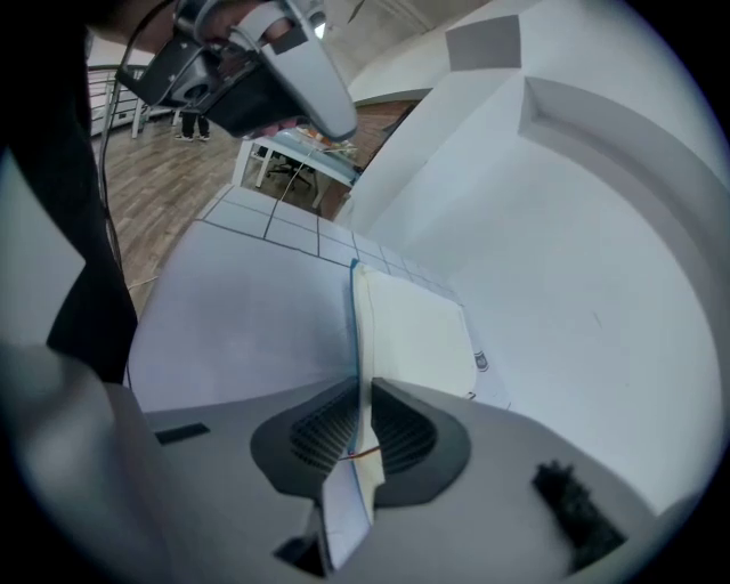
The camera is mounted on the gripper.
Measured from the camera, the spot at column 366, row 193 is 68.5cm away.
From where the picture was taken, the spot at column 226, row 309 is about 11.5cm away.
Measured from the camera, the spot at column 507, row 302 sits behind the spot at column 278, row 337 by 24.6cm.
Along the camera's viewing axis, the spot at column 365, row 210 is 65.6cm out.
The estimated depth of the spot at column 510, row 362 from the camera is 34.0cm.
The z-distance from the camera to the spot at column 246, row 225 is 17.3cm.
The distance of the spot at column 278, row 337 from the spot at column 226, row 309 is about 4.9cm.
